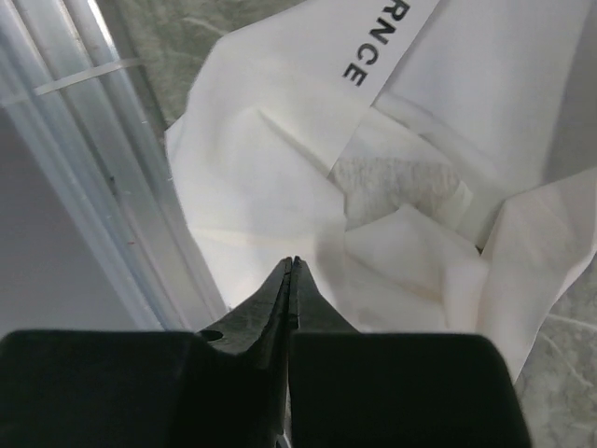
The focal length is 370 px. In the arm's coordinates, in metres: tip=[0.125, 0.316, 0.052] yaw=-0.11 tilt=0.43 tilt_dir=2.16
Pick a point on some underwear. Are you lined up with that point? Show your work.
Underwear: at (373, 187)
Going straight down, the gripper lands at: (308, 236)
Offset right in the image: about 0.026 m
Offset up in the image: about 0.025 m
Image right, in the arm's axes = (cos(yaw), sin(yaw)) = (cos(-0.11), sin(-0.11)) = (0.994, -0.110)
Image up, in the arm's axes = (-sin(yaw), cos(yaw)) = (0.110, 0.994)
Move = offset right * image right + offset up * image up = 0.026 * (0.994, -0.110) + 0.025 * (0.110, 0.994) = (0.029, 0.022) m
Goal = tip + move = (0.125, 0.316) + (0.029, 0.022) = (0.154, 0.338) m
Distance to move = sqrt(0.029^2 + 0.022^2) = 0.036 m
Lined up (within 0.02 m)? 0.036 >= 0.02, so no
